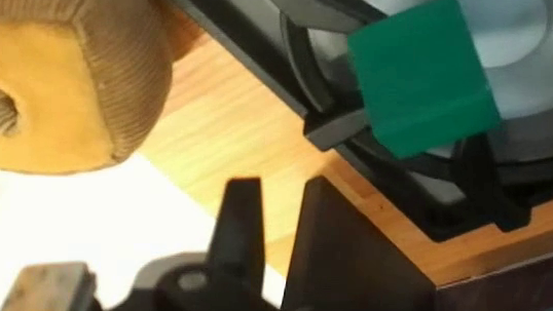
Tell me the distance from the camera to the point at column 39, row 163.
A. 38.8in
B. 18.7in
C. 9.0in

C.

How far away does the point at column 508, row 135 sit from the point where this was shot?
A. 37.8in
B. 18.1in
C. 8.7in
D. 4.2in

C.

Tell me the distance from the camera to the point at column 142, row 37.
A. 2.5in
B. 4.6in
C. 8.5in
D. 1.4in

C.

